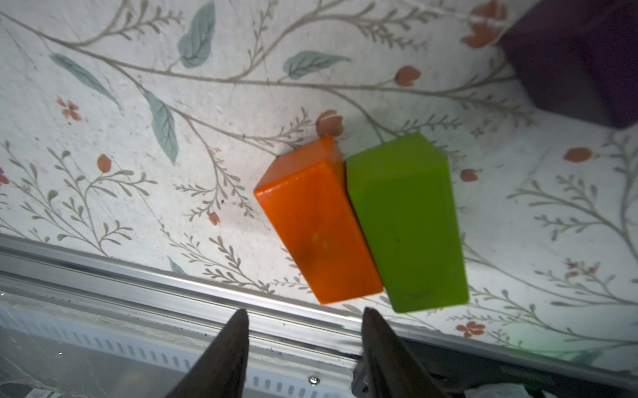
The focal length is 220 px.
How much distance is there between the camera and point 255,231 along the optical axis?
125 millimetres

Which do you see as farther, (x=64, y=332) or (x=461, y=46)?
(x=64, y=332)

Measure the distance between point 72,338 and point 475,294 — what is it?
0.341 meters

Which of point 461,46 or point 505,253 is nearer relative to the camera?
point 461,46

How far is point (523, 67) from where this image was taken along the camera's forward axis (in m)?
0.070

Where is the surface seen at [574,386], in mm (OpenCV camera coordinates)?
(175, 118, 148)

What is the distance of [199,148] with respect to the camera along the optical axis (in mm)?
105

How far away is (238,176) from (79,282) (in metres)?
0.174

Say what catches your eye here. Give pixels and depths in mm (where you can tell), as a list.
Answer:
- purple cube [579,62]
- orange brick [319,224]: 80 mm
- green brick [407,224]: 75 mm

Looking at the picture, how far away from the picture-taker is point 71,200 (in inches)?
5.22

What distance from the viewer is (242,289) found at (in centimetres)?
15.1

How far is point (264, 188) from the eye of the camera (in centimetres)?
7.7

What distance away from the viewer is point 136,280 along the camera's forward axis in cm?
16.6

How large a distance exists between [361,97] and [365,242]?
5.2cm

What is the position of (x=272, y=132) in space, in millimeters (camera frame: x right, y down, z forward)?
(-16, -25, 97)

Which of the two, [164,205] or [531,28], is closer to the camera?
[531,28]

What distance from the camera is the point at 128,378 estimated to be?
0.240m
